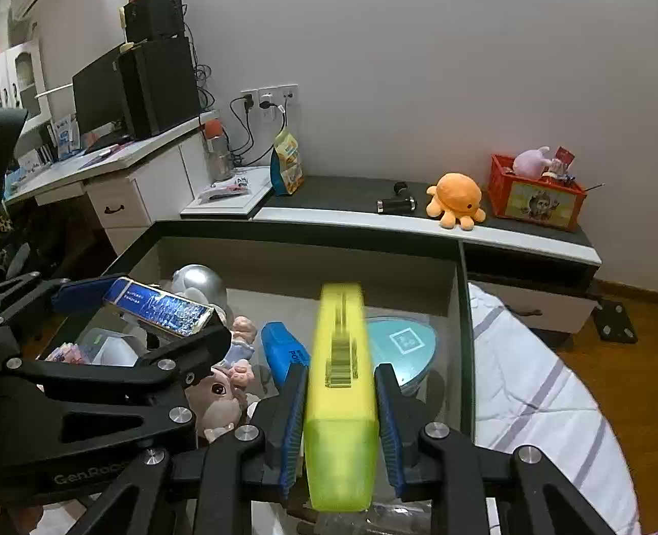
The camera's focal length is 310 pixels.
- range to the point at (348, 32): 34 in.
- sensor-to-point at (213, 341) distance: 5 in.
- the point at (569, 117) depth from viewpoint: 32 in.
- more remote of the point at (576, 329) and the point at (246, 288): The point at (576, 329).
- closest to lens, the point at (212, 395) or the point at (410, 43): The point at (212, 395).
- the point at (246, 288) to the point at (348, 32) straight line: 41 in.
